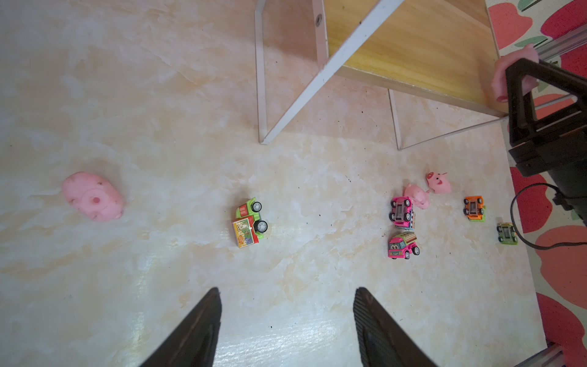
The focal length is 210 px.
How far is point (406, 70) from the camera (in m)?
0.186
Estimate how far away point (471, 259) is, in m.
0.442
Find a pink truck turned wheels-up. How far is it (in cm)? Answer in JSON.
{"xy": [401, 209], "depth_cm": 35.4}
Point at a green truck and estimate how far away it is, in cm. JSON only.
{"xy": [251, 222], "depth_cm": 23.7}
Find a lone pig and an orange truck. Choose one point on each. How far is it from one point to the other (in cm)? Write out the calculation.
Lone pig: pixel (92, 197), depth: about 18.5 cm
Orange truck: pixel (474, 209), depth: about 45.2 cm
Difference across the image: about 58.7 cm
Depth difference = 45.2 - 18.5 = 26.7 cm
Straight-line distance = sqrt(difference across the image^2 + depth difference^2) = sqrt(58.7^2 + 26.7^2) = 64.5 cm
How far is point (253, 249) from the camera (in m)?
0.260
